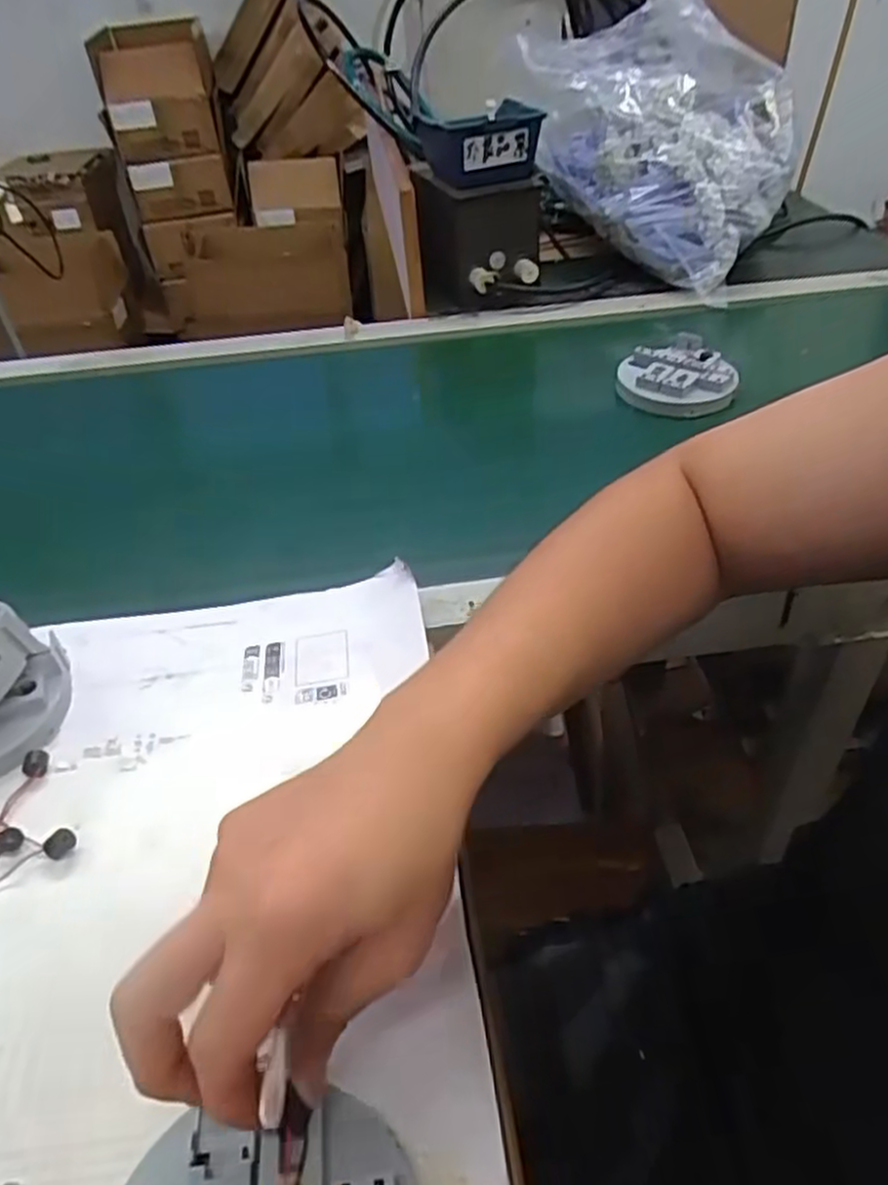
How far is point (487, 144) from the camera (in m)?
0.79
